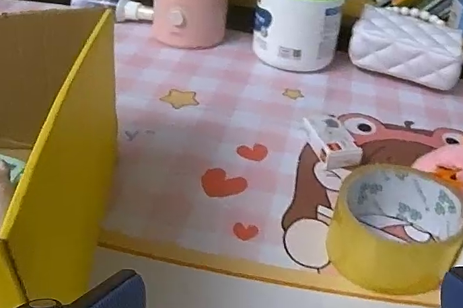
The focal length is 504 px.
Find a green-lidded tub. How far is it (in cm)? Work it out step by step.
Pixel: (296, 16)
Endpoints: (254, 11), (341, 23)
Size in the image = √((341 − 254)² + (23 − 11)²) = 88 px
Physical size ≈ 9.2 cm
Distance from the camera = focal length × physical size ÷ size in the image = 504 × 9.2 ÷ 88 = 52.7 cm
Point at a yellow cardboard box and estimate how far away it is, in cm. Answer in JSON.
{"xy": [50, 174], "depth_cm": 19.4}
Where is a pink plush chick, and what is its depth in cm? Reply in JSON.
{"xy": [455, 171], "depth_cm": 35.2}
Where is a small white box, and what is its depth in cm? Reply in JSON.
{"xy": [333, 143], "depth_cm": 40.5}
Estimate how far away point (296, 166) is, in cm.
40.0
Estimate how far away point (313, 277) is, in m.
0.308
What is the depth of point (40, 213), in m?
0.179
